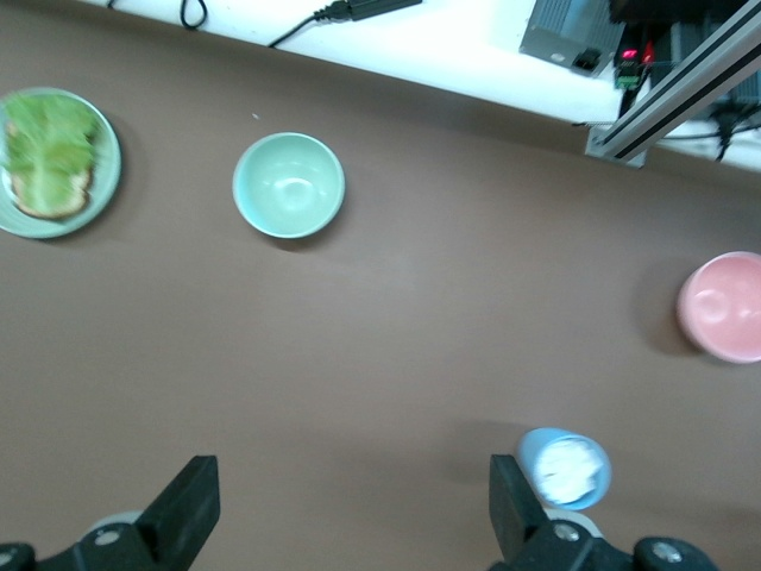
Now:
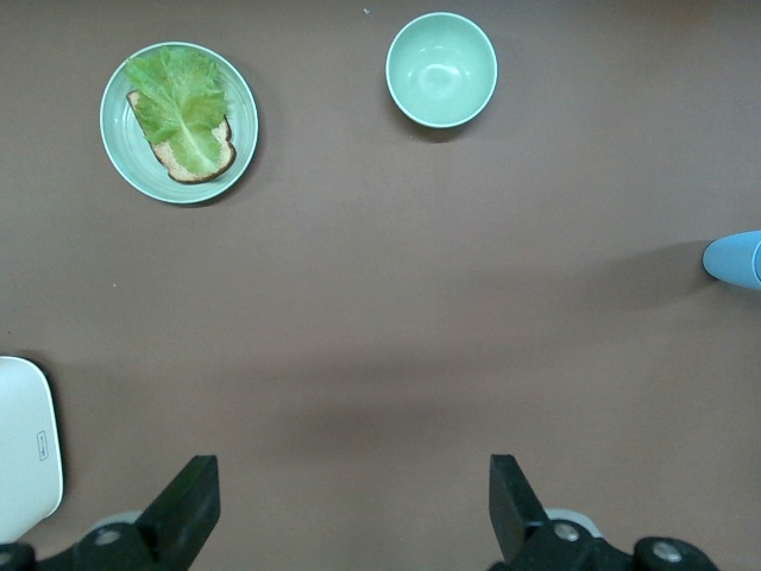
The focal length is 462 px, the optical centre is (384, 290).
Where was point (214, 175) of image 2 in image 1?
[58, 216]
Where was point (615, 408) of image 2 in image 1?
out of view
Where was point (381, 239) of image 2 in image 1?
[197, 325]
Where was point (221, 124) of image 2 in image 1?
[82, 173]
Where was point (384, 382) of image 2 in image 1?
[151, 474]
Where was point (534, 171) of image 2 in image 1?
[367, 304]
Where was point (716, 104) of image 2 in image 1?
[562, 291]
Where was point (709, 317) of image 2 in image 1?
hidden
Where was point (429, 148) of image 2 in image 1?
[271, 252]
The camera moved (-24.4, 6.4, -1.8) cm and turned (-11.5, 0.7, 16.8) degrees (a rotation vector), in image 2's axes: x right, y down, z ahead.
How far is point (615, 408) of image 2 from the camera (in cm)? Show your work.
Match in image 1: out of view, so can't triangulate
Depth by eye: about 65.5 cm
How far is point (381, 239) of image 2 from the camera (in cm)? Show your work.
Match in image 1: (197, 325)
Lens distortion: small
With the camera's turn undone = (197, 325) rotated by (11.5, -0.7, -16.8) degrees = (196, 287)
Disparity in x = 196 - 381 = -185 px
Pixels from centre = 196 - 384 = -188 px
Depth = (focal length * move right - pixels from centre * move ahead) / disparity = (462 * (-24.4) - (-188) * (-1.8)) / (-185) = (-11272.8 - 338.4) / (-185) = -11611.2 / (-185) = 62.8 cm
